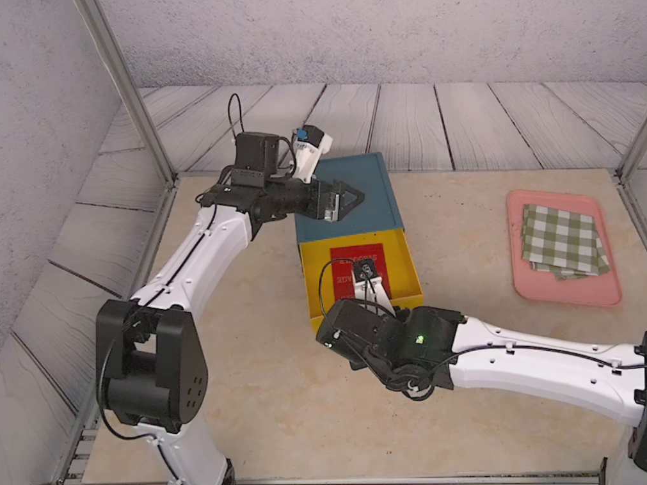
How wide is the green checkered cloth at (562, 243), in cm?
18.3
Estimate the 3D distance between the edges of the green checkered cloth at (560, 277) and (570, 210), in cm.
17.8
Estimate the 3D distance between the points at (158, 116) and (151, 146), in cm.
8.1
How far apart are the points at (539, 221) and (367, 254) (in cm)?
46.9
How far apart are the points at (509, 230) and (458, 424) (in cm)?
45.2
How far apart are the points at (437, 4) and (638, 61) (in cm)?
46.0
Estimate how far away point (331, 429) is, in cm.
83.8
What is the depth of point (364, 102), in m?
1.125
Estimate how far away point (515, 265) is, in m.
1.049
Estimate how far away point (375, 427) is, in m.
0.841
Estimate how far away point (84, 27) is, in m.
0.932
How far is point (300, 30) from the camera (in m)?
0.987
